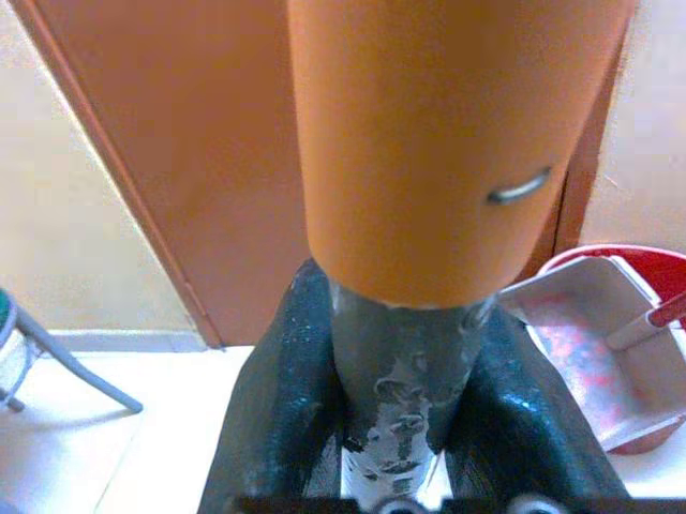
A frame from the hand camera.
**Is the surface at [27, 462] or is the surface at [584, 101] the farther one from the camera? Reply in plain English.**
The surface at [27, 462], it's more distant.

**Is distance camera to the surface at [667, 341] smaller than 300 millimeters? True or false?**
false

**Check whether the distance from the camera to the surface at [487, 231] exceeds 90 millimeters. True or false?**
false

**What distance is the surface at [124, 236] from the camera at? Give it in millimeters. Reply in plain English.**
It's 911 millimeters away.

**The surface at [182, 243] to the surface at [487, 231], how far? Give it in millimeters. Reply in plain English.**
Straight line: 924 millimeters.

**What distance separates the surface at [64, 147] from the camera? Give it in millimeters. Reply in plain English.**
Maybe 793 millimeters.

